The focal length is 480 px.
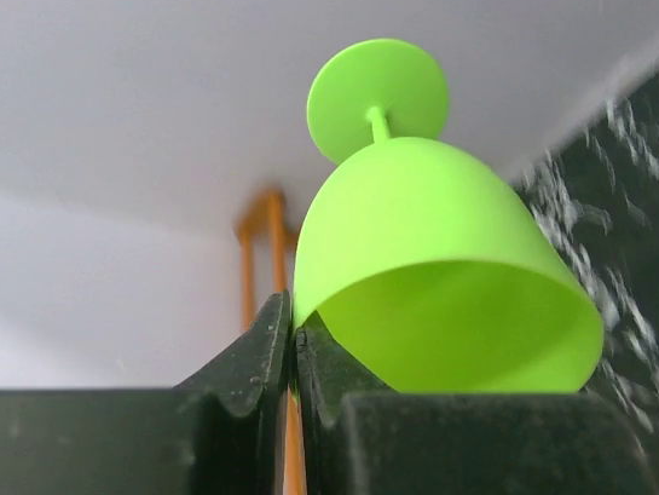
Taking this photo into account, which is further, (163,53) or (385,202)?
(163,53)

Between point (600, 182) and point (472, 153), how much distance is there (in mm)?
148

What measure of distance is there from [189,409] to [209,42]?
0.476 metres

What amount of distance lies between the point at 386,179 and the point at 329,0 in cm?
37.0

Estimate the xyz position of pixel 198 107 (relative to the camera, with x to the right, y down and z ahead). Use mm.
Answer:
(-141, -151, 500)

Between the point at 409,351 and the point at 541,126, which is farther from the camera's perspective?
the point at 541,126

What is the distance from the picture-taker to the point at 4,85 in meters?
0.432

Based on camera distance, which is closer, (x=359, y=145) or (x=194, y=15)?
(x=359, y=145)

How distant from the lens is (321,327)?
11.3 cm

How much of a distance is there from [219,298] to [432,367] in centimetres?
48.4

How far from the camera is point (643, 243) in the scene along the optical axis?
50.0 centimetres

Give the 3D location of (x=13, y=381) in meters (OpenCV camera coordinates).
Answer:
(-0.298, 0.127, 0.425)

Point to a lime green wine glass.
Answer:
(429, 272)

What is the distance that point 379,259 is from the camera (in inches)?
4.37

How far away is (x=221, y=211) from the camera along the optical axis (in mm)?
629

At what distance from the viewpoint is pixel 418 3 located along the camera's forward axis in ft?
1.496

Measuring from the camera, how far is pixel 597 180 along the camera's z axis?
554 millimetres

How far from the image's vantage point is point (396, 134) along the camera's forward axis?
0.250 metres
